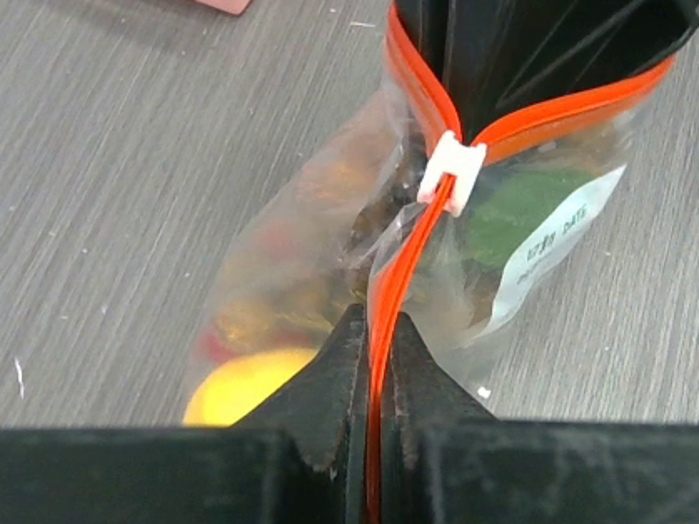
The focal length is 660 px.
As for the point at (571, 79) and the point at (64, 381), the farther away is the point at (64, 381).
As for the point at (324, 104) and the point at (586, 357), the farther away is the point at (324, 104).
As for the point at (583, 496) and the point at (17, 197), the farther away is the point at (17, 197).
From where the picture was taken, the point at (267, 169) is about 0.418 meters away.
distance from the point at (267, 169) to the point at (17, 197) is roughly 0.167 meters
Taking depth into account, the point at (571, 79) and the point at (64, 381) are 0.341 meters apart.
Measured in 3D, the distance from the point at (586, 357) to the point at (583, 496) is 0.346 meters.
